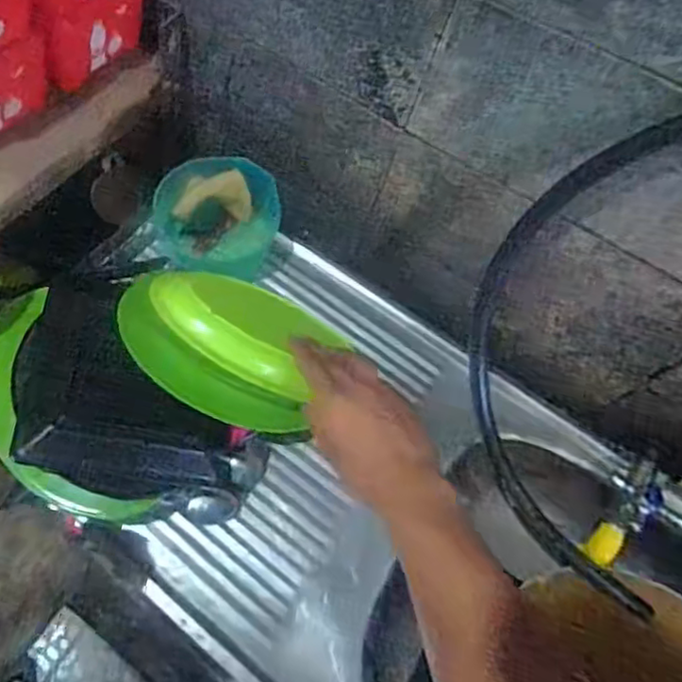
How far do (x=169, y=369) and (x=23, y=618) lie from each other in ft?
0.76

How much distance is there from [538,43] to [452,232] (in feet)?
0.74

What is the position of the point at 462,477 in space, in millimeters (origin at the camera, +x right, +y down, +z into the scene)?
(127, 147, 823)

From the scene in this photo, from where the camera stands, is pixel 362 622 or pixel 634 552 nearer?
pixel 362 622

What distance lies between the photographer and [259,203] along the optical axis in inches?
29.71

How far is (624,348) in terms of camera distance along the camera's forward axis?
0.67m

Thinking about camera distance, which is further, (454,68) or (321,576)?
(321,576)

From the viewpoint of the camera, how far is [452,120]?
552 mm

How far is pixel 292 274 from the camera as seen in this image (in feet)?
2.60

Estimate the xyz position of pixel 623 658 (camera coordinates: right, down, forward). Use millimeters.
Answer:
(237, 270, 694)

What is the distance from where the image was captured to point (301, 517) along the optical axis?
0.68 metres

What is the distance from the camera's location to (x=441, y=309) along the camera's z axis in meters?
0.73

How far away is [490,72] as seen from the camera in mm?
495

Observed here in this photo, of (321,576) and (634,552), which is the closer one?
(321,576)

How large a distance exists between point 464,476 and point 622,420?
178 millimetres

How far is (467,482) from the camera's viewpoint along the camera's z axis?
0.82 m

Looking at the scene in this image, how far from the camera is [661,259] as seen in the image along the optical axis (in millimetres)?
567

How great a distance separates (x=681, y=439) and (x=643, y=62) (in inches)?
15.97

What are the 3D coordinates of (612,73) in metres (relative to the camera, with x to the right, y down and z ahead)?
(0.176, -0.181, 0.450)

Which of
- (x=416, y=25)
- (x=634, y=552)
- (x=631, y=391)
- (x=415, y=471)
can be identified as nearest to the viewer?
(x=416, y=25)

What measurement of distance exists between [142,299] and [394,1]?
0.35 metres

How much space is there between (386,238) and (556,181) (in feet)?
0.74

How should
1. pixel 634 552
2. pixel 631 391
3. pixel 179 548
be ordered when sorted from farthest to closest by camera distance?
pixel 634 552 → pixel 631 391 → pixel 179 548
